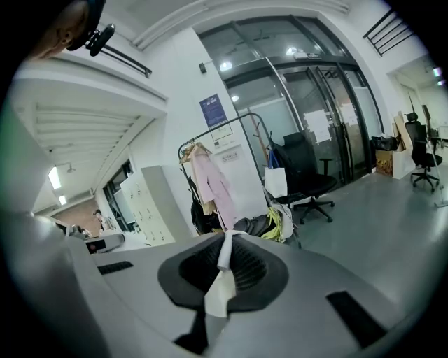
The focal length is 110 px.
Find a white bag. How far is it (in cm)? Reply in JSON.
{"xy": [276, 184], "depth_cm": 94.8}
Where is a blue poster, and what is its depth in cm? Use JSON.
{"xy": [212, 107], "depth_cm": 138.2}
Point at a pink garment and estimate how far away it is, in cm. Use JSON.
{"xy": [212, 183], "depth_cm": 110.2}
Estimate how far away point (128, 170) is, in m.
2.192
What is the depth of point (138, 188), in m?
1.458
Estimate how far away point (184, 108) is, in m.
1.476
